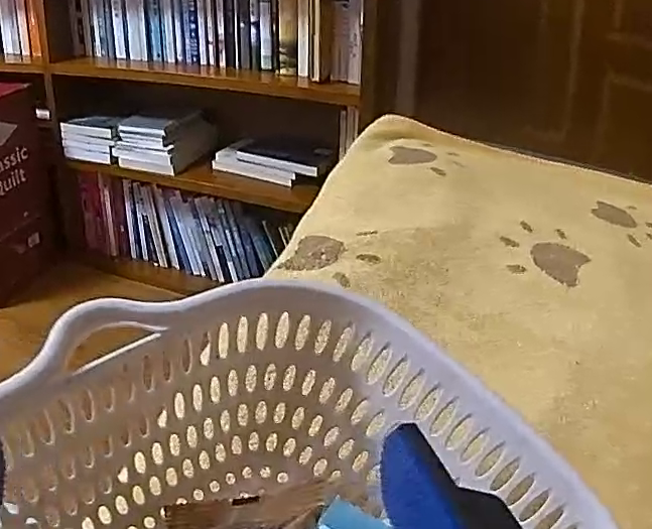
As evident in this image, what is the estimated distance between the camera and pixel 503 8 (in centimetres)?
124.8

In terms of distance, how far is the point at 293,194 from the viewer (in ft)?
4.576

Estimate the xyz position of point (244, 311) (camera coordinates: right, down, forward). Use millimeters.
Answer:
(-25, 15, 192)

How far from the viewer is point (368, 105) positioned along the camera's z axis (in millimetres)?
1188

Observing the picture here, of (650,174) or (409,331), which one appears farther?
(650,174)

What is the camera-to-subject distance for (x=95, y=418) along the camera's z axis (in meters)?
0.164

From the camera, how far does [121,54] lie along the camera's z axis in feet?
4.607

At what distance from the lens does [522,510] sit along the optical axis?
177 mm

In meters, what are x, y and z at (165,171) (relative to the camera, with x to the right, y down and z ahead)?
(-0.380, -0.224, 1.443)

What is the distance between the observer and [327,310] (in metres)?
0.202

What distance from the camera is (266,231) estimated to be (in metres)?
1.497

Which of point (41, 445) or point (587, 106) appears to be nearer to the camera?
point (41, 445)

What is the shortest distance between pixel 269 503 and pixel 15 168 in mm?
1494

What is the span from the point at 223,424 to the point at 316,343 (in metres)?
0.043

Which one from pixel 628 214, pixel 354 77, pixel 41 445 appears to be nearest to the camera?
pixel 41 445

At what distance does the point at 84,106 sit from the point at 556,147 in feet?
3.914

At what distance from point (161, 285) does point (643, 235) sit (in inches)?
54.17

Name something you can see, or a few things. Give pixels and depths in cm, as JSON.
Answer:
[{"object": "basket", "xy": [263, 378], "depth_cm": 20.7}]
